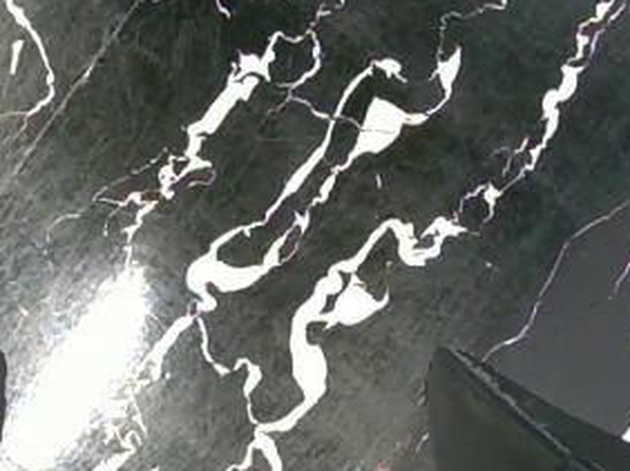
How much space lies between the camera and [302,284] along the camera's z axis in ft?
1.004

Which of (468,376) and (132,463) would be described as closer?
(468,376)

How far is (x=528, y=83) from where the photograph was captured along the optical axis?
0.307m

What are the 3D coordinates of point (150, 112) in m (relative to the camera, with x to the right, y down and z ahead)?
(-0.055, -0.041, 0.291)

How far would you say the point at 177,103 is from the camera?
292 millimetres

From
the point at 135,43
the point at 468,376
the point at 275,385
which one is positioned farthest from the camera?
the point at 275,385

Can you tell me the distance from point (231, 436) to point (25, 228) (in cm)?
10.3

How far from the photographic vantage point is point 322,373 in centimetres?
31.1

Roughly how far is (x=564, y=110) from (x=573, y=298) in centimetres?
6.6

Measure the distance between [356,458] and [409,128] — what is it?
11.9cm

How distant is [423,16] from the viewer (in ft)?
0.980

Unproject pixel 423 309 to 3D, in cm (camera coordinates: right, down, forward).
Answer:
(3.7, 2.6, 31.3)

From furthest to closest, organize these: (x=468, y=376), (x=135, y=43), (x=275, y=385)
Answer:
(x=275, y=385)
(x=135, y=43)
(x=468, y=376)

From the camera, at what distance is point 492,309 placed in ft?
1.037

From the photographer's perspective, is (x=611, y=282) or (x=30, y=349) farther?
(x=611, y=282)

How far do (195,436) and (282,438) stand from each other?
0.102 feet

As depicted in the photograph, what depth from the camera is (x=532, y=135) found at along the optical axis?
0.309 metres

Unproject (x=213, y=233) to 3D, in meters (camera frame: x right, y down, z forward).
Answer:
(-0.035, -0.001, 0.299)

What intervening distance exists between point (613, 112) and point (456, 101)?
55 millimetres

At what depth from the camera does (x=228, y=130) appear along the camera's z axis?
0.295m

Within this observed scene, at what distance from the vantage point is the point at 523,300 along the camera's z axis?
31.7cm

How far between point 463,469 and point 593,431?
0.098 feet

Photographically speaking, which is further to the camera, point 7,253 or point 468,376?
point 7,253
